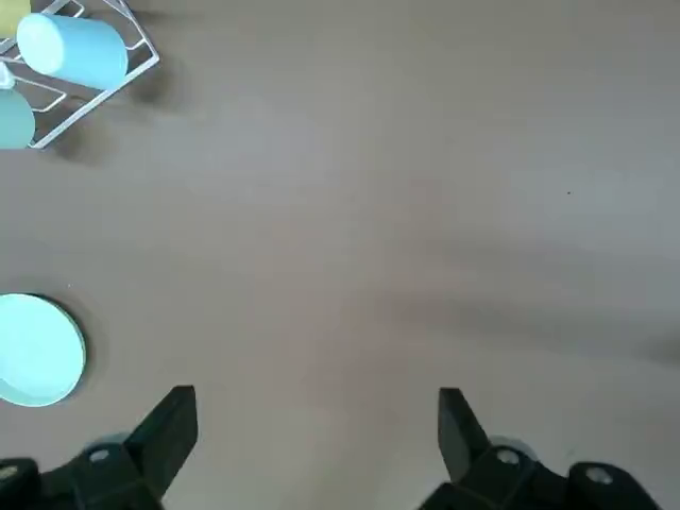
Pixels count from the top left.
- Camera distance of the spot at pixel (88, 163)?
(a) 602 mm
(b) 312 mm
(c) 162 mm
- a
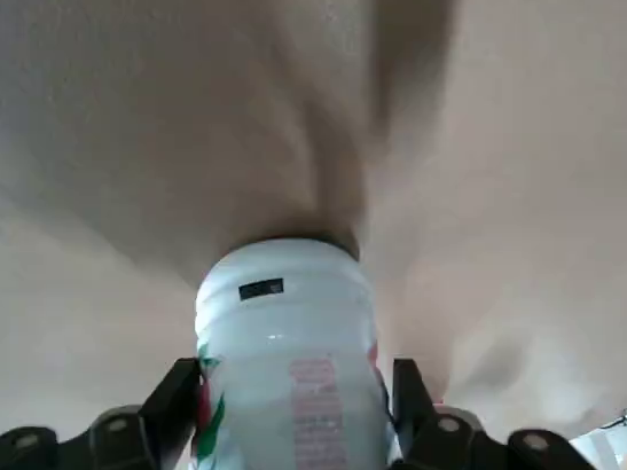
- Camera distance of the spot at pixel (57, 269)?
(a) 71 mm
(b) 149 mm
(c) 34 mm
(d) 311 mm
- b
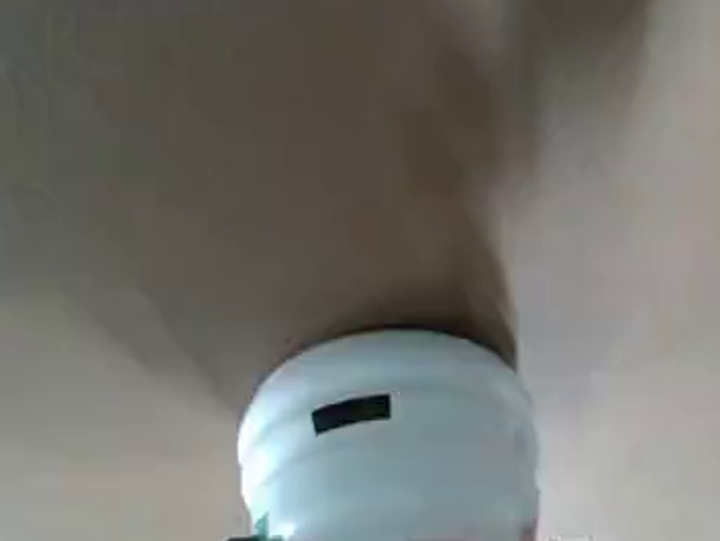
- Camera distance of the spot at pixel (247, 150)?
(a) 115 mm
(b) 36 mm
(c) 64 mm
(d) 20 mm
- a
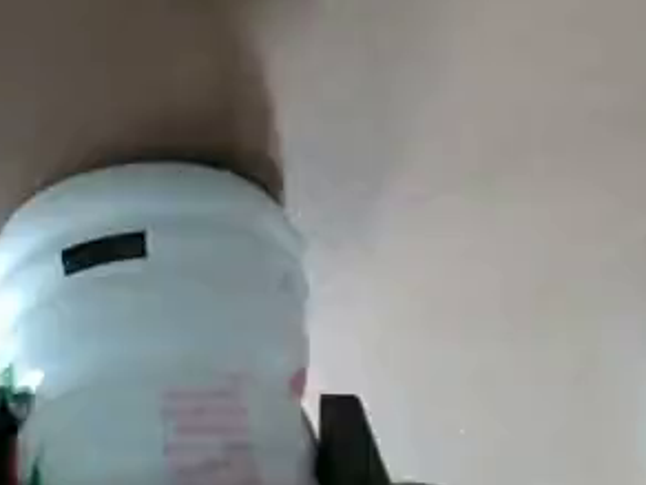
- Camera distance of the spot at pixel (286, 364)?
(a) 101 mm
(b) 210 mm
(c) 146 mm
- c
